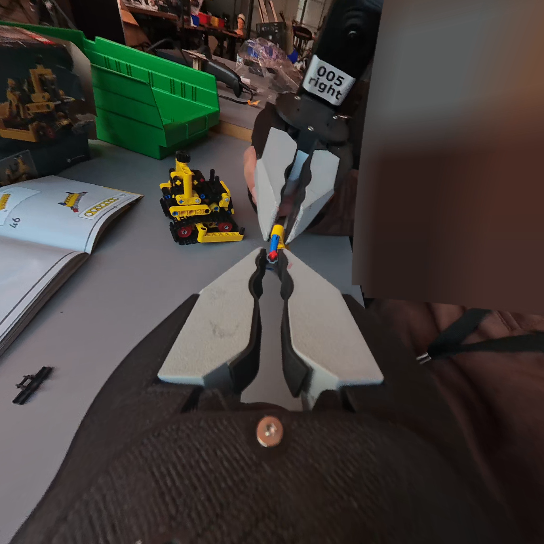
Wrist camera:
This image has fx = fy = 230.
Which one is less deep in the scene, the red-tipped pin at pixel column 272, row 255 or the spot at column 305, row 398?
[a] the red-tipped pin at pixel column 272, row 255
[b] the spot at column 305, row 398
Answer: [a]
Which one is less deep in the scene, the green bin at pixel column 153, row 105 or the open booklet at pixel column 58, row 223?
[a] the open booklet
[b] the green bin
Answer: [a]
Which one is less deep in the scene, the spot at column 292, row 6 or the yellow bulldozer model at pixel column 200, row 207?
[a] the spot at column 292, row 6
[b] the yellow bulldozer model at pixel column 200, row 207
Answer: [b]
Which one is less deep in the scene, the grey table at pixel column 117, row 288 or the spot at column 179, row 493?
[a] the grey table at pixel column 117, row 288
[b] the spot at column 179, row 493
Answer: [b]
Which one is less deep in the scene, the spot at column 510, row 416 or the spot at column 53, row 173?
[a] the spot at column 53, row 173
[b] the spot at column 510, row 416
Answer: [b]
Which one is less deep in the scene, the spot at column 175, row 0 or the spot at column 44, row 0?
[a] the spot at column 44, row 0
[b] the spot at column 175, row 0
Answer: [a]
Give the 3D distance separating the spot at column 179, row 493 and the green bin at pixel column 153, row 105.
[a] 0.878 m
[b] 0.403 m
[c] 4.167 m
[d] 1.913 m
Answer: [b]
So how far is the yellow bulldozer model at pixel column 200, row 207 from the open booklet at pixel column 58, row 223?
[a] 0.941 m
[b] 0.249 m
[c] 0.484 m
[d] 0.128 m
Answer: [d]
